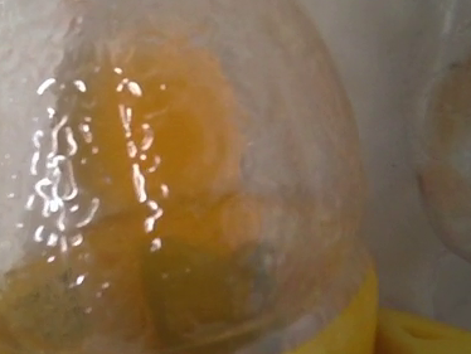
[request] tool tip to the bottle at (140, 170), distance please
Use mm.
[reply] 42 millimeters
